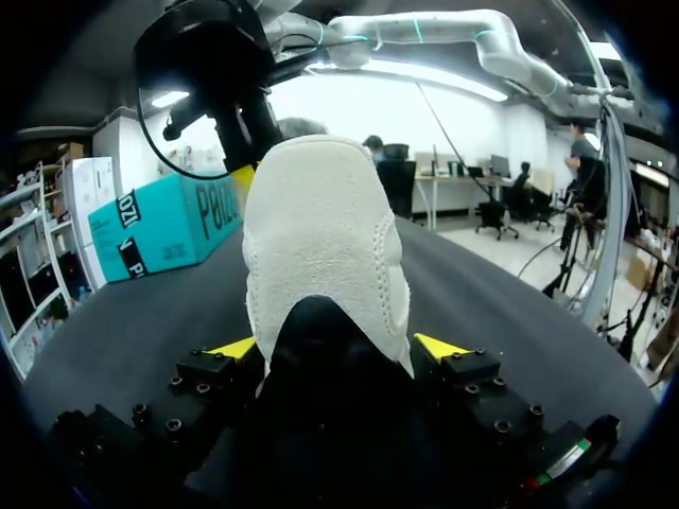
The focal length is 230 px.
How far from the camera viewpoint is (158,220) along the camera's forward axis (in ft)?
0.908

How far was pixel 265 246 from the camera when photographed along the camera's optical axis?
7.9cm

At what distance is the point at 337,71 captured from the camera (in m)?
2.455

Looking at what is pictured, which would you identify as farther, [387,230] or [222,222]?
[222,222]

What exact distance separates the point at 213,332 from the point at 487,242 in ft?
9.701

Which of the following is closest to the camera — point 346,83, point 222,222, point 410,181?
point 222,222

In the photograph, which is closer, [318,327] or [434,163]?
[318,327]

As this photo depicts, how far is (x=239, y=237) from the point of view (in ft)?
1.521

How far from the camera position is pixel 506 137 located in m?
3.170

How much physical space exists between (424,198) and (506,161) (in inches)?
93.96

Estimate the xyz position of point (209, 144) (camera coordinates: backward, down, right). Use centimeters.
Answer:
(-252.6, -167.4, -188.6)

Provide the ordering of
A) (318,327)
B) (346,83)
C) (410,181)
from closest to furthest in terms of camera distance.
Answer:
1. (318,327)
2. (410,181)
3. (346,83)

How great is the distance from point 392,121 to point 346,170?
355.6cm

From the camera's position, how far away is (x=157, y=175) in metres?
2.491

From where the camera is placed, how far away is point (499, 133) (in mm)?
3127

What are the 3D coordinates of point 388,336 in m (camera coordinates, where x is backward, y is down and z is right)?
(-0.076, 0.027, 0.017)

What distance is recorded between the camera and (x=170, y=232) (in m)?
0.290

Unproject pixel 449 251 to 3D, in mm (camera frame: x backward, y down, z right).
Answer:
(-279, -12, 148)

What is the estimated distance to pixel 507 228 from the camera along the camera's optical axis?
247.9 cm

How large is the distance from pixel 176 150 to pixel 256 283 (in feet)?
12.539

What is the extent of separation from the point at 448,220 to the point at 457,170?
85.9 cm

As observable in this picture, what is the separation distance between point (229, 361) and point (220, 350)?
16mm

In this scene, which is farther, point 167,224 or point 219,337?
point 167,224
